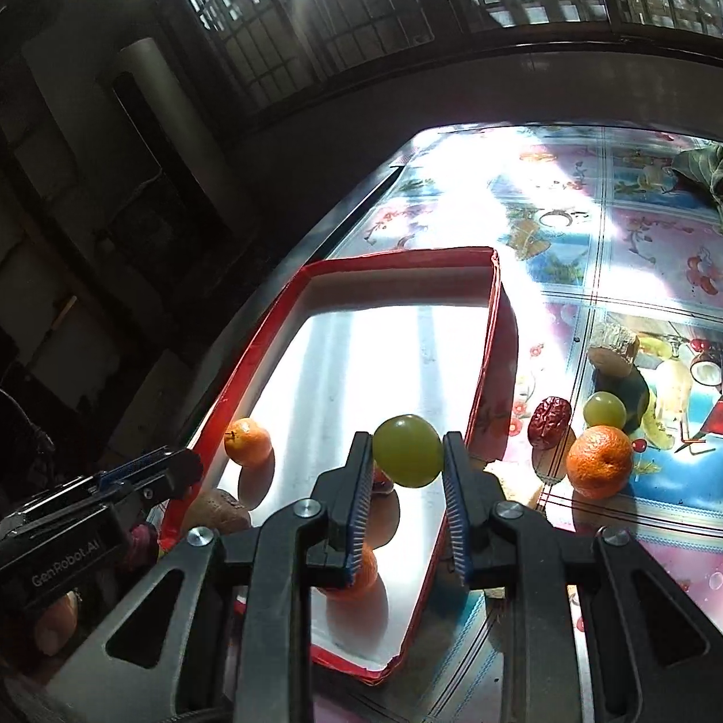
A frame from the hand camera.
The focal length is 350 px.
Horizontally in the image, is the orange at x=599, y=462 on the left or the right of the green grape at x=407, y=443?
right
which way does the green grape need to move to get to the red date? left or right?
right
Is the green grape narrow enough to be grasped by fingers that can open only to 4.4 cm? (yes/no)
yes
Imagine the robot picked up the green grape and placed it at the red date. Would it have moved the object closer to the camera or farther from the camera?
farther
